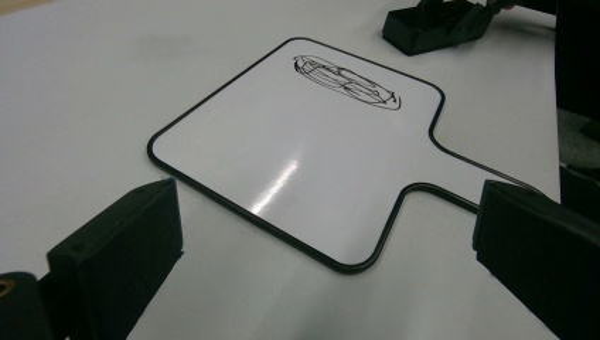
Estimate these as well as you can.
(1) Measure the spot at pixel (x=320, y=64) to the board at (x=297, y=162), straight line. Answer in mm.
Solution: roughly 127 mm
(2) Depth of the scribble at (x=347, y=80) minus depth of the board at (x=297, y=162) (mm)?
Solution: roughly 69 mm
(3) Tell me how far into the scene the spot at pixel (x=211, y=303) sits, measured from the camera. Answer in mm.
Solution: roughly 143 mm
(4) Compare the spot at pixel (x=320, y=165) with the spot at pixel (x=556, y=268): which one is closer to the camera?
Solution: the spot at pixel (x=556, y=268)
